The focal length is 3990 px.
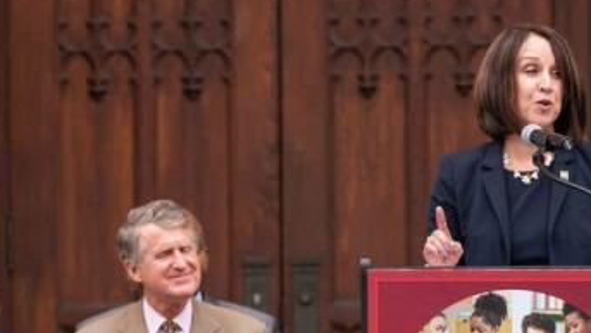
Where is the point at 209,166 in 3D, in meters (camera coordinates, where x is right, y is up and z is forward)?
(-0.34, 0.00, 15.75)

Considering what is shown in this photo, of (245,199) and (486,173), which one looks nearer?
(486,173)

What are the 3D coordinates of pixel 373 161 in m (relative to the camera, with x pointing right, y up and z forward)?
(0.30, 0.02, 15.62)

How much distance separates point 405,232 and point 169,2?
1.30 meters

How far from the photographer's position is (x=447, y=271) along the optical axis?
924cm

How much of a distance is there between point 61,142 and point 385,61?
1.34m

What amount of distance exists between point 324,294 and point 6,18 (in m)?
1.69

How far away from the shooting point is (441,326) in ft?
30.3

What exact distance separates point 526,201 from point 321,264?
508 centimetres

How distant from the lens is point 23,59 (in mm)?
15861

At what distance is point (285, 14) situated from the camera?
15671mm

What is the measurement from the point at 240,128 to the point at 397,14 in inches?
29.8

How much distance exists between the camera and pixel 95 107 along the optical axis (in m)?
15.8

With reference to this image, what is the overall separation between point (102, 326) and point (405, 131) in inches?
161

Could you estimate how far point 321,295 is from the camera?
51.1ft

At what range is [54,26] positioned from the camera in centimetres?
1584

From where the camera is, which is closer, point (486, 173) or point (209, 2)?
point (486, 173)

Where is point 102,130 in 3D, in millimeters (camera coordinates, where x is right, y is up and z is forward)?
(-765, 143, 15822)

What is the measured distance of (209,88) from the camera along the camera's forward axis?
620 inches

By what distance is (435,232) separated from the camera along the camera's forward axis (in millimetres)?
10264
